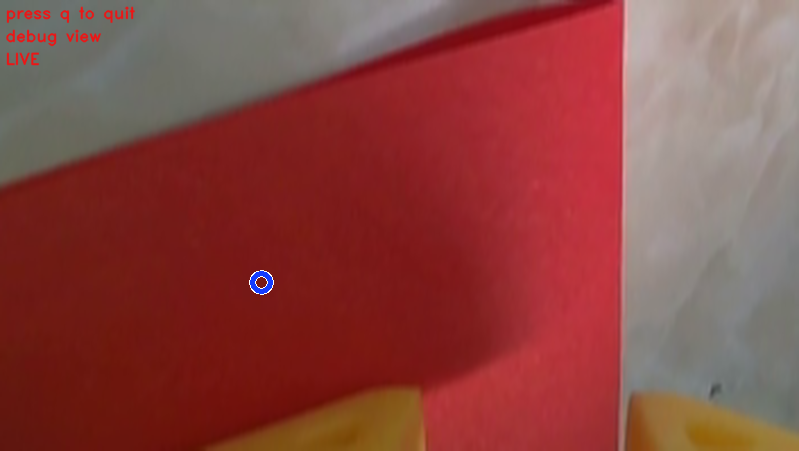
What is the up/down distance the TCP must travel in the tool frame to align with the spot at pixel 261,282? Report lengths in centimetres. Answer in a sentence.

It's 2.4 centimetres up.

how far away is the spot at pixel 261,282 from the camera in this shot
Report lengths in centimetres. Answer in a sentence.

The spot at pixel 261,282 sits about 7.8 centimetres away.

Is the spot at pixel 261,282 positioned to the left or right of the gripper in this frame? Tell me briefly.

Going by the photo, left.

